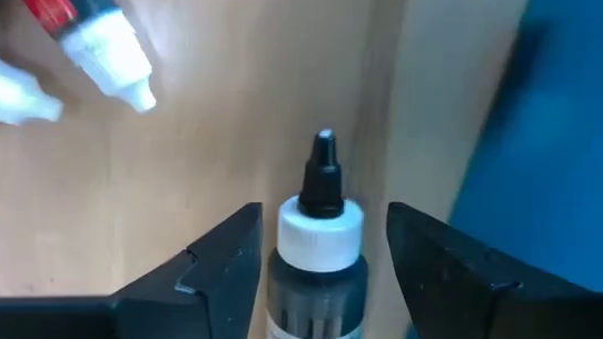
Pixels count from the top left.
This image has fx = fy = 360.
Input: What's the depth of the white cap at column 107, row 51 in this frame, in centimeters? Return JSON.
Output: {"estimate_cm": 9.0}
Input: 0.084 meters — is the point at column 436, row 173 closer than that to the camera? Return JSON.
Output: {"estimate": false}
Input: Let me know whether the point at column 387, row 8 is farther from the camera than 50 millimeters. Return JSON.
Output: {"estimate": true}
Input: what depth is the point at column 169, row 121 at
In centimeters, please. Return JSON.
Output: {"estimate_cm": 11.4}
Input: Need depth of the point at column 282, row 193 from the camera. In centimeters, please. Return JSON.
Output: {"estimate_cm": 13.1}
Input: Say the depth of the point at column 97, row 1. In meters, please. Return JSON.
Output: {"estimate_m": 0.086}
